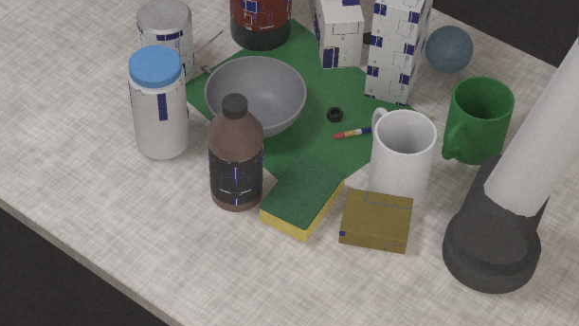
What is the distance between the mug at pixel (474, 132) and the box at pixel (375, 221), measured point to point?
[1] 0.11 m
[2] 0.07 m
[3] 0.18 m
[4] 0.04 m
3

Report the depth value at the ball at pixel (449, 49).
[1] 1.43 m
[2] 0.67 m
[3] 2.09 m
[4] 0.97 m
1

Tell me the distance from the camera to the bottle at pixel (236, 155).
[1] 1.22 m
[2] 1.96 m
[3] 5.04 m
[4] 3.14 m
1

distance camera the mug at pixel (474, 132)
[1] 1.32 m
[2] 0.72 m
1

Need to know the nearer one: pixel (549, 43) or pixel (254, 168).
[1] pixel (549, 43)
[2] pixel (254, 168)
2

How far does the camera sit from the box at pixel (375, 221)?
[1] 5.74 m
[2] 2.70 m
[3] 0.60 m
[4] 1.27 m
4

What distance separates the bottle at pixel (236, 155) from the ball at pixel (449, 49)?
[1] 0.10 m
[2] 0.73 m
[3] 0.38 m
[4] 0.19 m
3

How much distance separates the camera from pixel (467, 299)?
[1] 0.83 m
[2] 1.23 m
2

